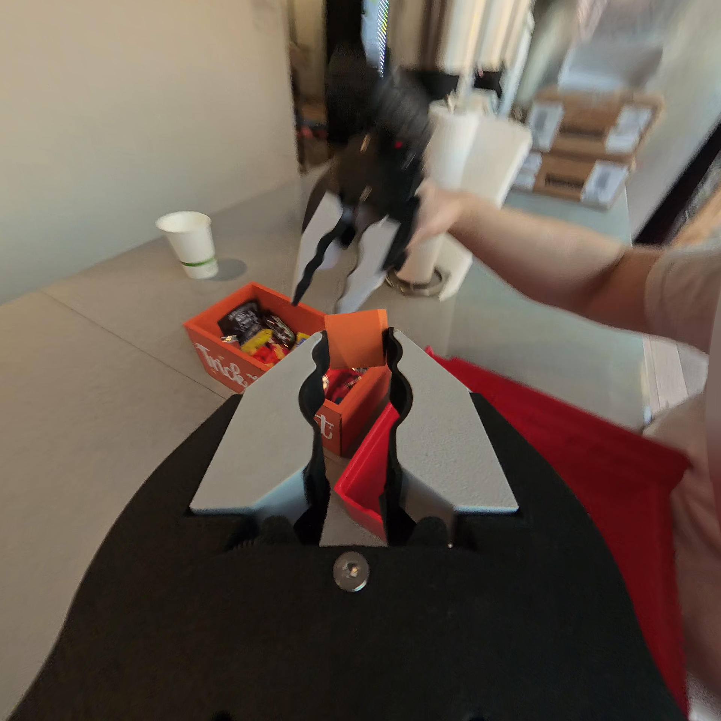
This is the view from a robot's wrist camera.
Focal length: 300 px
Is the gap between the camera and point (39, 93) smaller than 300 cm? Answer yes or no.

Yes.

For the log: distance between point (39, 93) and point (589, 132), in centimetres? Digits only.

229.3

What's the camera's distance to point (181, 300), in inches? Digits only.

23.3

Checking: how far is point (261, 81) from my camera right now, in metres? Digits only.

2.313

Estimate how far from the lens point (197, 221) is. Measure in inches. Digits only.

24.3

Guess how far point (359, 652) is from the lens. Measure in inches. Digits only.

1.6

